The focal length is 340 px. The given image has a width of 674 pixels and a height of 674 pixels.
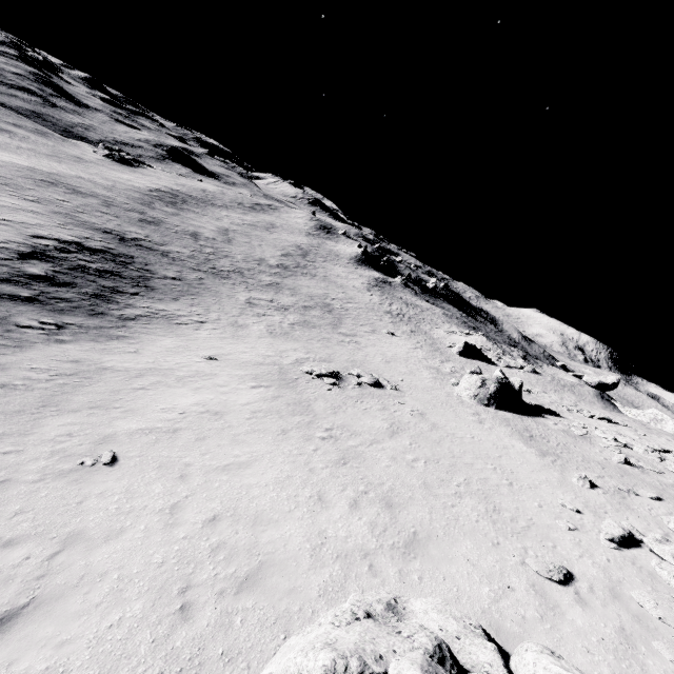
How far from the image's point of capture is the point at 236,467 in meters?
11.4

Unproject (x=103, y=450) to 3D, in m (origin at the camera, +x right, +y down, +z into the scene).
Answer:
(-7.40, 3.59, 10.70)

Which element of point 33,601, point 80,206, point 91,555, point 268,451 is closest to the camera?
point 33,601

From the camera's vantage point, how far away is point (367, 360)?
3102 centimetres

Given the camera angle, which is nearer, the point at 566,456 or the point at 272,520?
the point at 272,520

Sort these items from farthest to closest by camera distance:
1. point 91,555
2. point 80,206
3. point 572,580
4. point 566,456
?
point 80,206 → point 566,456 → point 572,580 → point 91,555

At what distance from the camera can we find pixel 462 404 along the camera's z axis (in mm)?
23984

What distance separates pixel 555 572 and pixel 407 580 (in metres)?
4.36

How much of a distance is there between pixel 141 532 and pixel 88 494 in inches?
82.1

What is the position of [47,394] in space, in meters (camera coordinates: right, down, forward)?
(-10.94, 2.17, 12.76)

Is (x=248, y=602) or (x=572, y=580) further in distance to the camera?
(x=572, y=580)

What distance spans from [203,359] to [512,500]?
17.6 metres

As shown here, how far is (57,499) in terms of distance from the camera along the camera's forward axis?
852 centimetres

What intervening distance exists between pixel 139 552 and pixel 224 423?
259 inches

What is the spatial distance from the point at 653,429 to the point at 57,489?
47862 mm

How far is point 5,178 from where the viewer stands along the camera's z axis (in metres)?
38.1

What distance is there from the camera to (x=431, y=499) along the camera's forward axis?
38.1ft

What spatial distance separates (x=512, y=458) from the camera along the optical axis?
53.6ft

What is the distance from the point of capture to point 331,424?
16047 millimetres

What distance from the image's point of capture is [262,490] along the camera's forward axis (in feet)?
34.4

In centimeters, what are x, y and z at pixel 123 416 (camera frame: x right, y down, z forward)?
(-810, 302, 1280)

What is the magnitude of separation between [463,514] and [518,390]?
753 inches

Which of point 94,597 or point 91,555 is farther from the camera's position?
point 91,555
